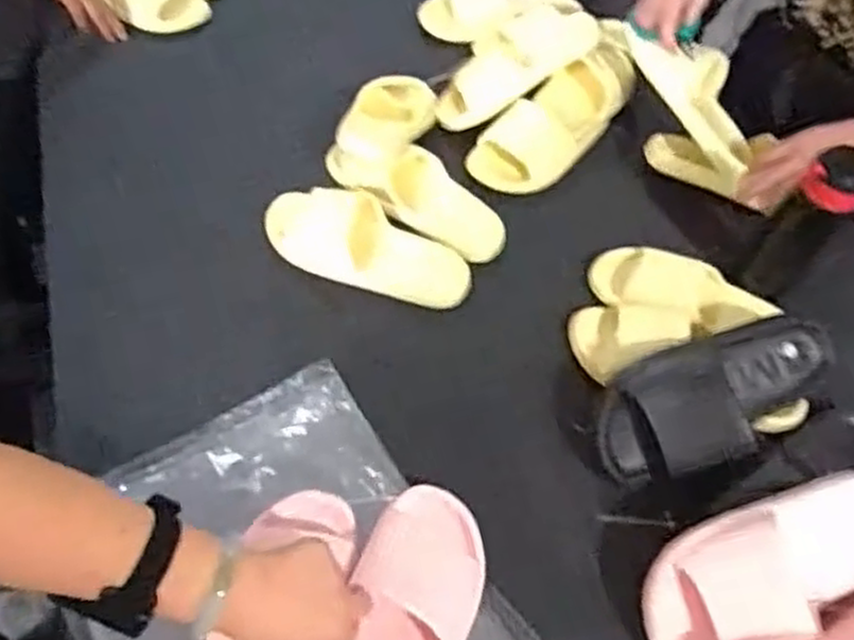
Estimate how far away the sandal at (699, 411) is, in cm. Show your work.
Endpoints: (594, 438), (830, 364)
Physical size: about 24.5 cm
Size in the image = sqrt((830 - 594)^2 + (438 - 364)^2) = 247 px
Focal length: about 790 px
Depth = focal length * physical size / size in the image = 790 * 24.5 / 247 = 78.4 cm
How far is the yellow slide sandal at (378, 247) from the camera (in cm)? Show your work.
Endpoints: (266, 209), (471, 278)
Physical size: about 25.5 cm
Size in the image = sqrt((471 - 266)^2 + (278 - 209)^2) = 216 px
Depth = focal length * physical size / size in the image = 790 * 25.5 / 216 = 93.3 cm
